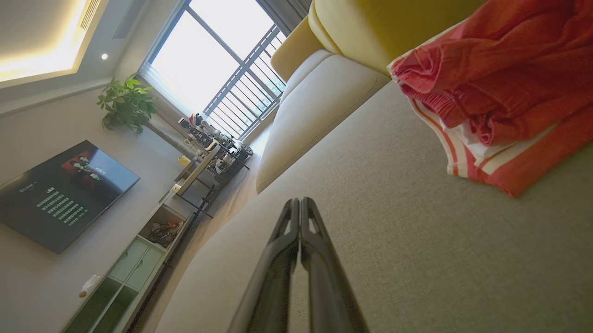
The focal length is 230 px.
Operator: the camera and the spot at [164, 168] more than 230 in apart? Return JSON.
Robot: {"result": false}
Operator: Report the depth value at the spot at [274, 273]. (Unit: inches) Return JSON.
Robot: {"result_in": 2.5}
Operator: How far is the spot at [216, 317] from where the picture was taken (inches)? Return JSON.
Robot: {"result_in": 13.0}
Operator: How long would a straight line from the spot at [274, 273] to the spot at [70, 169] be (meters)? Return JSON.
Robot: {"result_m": 3.188}
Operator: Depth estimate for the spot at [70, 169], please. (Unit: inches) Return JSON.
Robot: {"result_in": 89.2}
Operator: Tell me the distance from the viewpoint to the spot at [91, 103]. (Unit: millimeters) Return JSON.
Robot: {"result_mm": 2953}
